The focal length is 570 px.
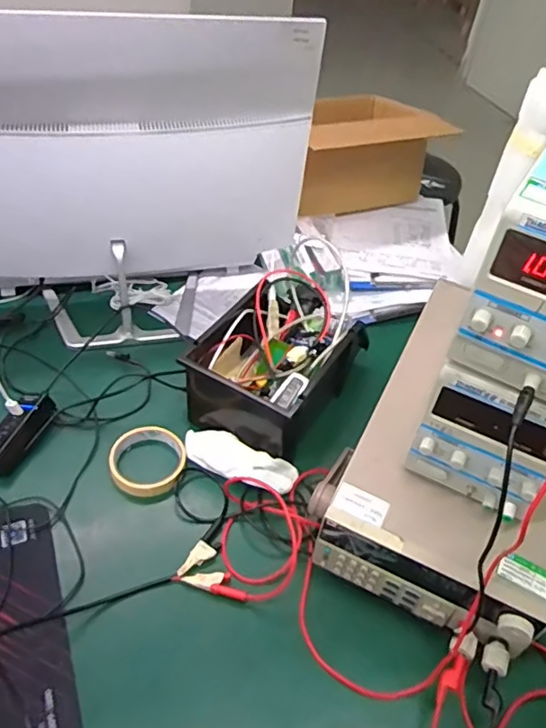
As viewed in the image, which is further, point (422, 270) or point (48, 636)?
point (422, 270)

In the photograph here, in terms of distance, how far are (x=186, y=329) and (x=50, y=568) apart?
409 millimetres

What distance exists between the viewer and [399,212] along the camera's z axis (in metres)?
1.141

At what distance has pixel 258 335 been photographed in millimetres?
766

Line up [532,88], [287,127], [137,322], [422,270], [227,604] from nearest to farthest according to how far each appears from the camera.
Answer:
[227,604] < [532,88] < [287,127] < [137,322] < [422,270]

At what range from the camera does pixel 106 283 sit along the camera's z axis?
0.907 m

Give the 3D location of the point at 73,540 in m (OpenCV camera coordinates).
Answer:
(-0.216, 0.191, 0.623)

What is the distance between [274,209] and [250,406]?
0.312 m

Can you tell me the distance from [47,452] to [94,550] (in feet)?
0.515

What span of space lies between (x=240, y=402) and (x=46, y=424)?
24.6 centimetres

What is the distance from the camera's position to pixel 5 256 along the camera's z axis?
0.921m

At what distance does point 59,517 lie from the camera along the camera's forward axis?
0.637m

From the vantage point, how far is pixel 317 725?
0.519 m

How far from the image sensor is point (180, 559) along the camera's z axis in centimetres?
61.3

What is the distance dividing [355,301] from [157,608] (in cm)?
57.4

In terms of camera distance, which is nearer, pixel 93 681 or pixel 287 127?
pixel 93 681

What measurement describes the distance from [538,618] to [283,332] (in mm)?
453

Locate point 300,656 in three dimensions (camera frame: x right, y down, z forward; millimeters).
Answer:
(27, 284, 558)

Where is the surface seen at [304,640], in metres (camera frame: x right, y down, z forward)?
(0.032, 0.273, 0.568)

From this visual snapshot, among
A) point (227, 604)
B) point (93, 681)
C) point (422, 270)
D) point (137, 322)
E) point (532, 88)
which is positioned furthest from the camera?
point (422, 270)

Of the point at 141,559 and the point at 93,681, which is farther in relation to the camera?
the point at 141,559

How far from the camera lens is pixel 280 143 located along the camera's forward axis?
799 mm

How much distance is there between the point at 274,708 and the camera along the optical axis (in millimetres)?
525
